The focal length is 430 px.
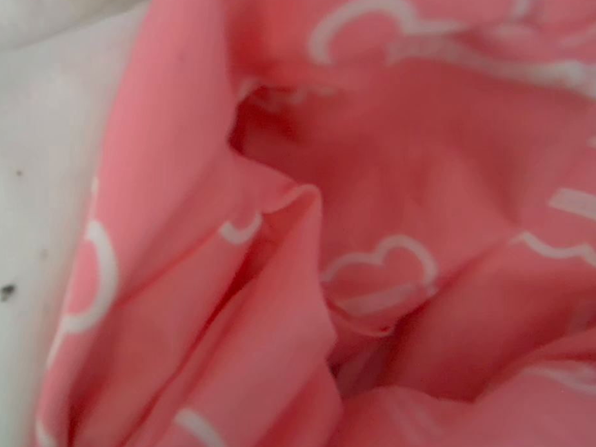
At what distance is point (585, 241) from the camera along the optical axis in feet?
0.373

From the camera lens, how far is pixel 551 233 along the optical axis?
0.117 meters

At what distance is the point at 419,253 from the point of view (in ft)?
0.388

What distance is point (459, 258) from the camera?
0.120 m

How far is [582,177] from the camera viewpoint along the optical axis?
0.112 m

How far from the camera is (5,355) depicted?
2.47 inches

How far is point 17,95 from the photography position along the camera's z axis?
0.075 meters

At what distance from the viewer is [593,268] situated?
0.113m

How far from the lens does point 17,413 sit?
2.41 inches
